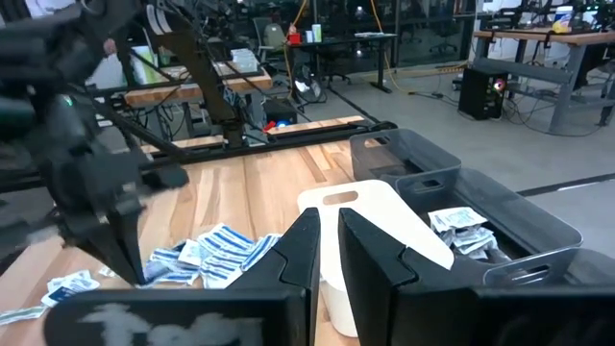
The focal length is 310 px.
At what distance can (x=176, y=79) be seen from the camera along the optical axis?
5.887 ft

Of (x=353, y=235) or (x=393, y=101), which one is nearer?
(x=353, y=235)

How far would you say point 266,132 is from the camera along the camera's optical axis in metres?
0.862

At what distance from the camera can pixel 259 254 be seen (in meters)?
0.459

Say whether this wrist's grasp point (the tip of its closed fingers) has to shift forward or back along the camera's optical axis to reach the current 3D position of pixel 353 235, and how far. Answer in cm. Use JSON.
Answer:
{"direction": "back", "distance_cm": 2.3}

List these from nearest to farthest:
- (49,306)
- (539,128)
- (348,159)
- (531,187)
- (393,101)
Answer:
(49,306) → (348,159) → (531,187) → (539,128) → (393,101)

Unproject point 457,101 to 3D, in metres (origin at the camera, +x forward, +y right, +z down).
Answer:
(3.981, 1.950, -0.906)

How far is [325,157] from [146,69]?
1.519 meters

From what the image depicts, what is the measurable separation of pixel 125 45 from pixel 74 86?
5.587 feet

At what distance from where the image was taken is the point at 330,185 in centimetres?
63.2

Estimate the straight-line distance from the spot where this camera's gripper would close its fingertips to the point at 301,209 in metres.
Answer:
0.338

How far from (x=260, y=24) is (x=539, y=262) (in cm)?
418.0

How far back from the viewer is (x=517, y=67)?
3.079m

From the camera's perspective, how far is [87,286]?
42.4cm

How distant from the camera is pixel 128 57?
67.90 inches

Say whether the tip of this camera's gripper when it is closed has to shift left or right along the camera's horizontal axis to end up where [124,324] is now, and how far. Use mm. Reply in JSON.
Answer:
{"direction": "left", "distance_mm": 31}

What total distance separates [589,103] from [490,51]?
1.151 metres

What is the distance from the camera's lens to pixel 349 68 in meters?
4.657

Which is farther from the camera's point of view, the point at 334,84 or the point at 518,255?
the point at 334,84

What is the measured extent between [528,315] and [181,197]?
0.659m

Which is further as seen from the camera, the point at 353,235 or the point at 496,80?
the point at 496,80

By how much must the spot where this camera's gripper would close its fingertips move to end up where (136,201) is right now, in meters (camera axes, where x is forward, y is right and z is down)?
(0.207, -0.182, 0.011)

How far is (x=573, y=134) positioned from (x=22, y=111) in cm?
374.5

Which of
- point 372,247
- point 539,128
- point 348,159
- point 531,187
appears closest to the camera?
point 372,247

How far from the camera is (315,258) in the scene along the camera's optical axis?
0.257ft

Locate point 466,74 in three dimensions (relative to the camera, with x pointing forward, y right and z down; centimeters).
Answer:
(340.4, 176.6, -107.1)

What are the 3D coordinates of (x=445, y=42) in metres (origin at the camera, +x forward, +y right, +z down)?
(4.636, 2.089, -1.932)
